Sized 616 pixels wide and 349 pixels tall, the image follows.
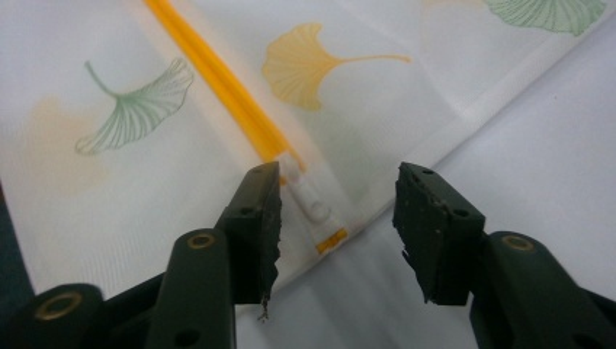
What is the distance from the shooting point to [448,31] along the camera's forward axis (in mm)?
166

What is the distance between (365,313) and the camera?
11.0 centimetres

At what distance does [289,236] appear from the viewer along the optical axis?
0.383ft

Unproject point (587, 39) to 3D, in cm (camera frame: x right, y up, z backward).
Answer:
(14.7, 7.0, -16.5)

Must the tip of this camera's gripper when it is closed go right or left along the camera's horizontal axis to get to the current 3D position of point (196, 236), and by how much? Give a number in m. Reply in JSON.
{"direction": "left", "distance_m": 0.033}

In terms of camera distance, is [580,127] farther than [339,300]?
Yes

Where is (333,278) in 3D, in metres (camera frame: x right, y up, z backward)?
(0.009, -0.036, -0.109)

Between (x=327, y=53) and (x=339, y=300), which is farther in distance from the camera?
(x=327, y=53)

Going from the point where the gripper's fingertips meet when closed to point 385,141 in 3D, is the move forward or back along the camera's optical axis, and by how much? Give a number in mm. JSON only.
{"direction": "forward", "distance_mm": 26}

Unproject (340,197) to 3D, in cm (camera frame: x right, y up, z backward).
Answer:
(1.3, -0.9, -12.7)

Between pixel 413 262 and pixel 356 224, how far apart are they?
0.033 m

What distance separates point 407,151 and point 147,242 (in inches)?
4.41

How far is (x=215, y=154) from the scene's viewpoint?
0.142 meters

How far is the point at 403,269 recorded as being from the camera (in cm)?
10.7

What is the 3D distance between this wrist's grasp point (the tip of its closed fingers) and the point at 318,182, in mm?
21

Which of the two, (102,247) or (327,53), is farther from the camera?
(327,53)

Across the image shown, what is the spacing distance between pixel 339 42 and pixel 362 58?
0.016 meters

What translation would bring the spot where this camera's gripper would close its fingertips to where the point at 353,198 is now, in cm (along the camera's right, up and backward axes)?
(0.9, -0.3, -1.2)

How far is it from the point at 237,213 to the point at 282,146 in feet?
0.240

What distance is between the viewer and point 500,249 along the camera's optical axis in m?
0.063

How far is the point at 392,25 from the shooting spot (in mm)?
170

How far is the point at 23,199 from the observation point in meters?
0.145

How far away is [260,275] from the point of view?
0.072 m

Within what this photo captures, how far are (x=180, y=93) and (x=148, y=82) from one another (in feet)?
0.072

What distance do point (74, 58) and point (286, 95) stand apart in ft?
0.428
